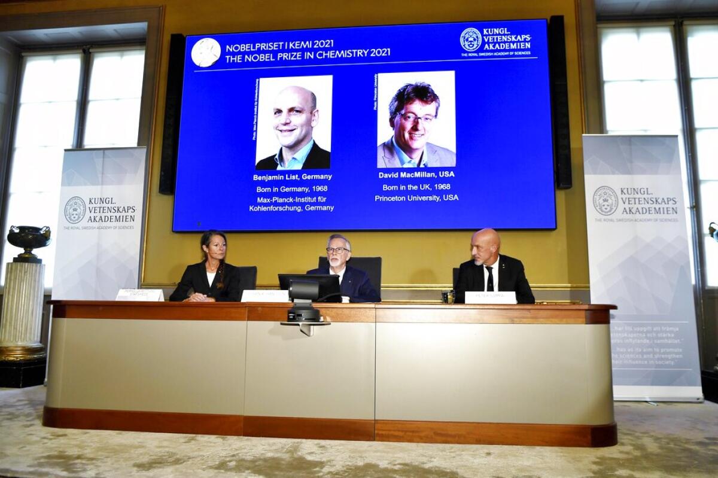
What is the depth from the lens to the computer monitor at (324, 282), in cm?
292.8
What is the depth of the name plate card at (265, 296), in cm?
301.2
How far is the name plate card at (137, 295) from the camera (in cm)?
310.4
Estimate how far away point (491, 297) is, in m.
2.875
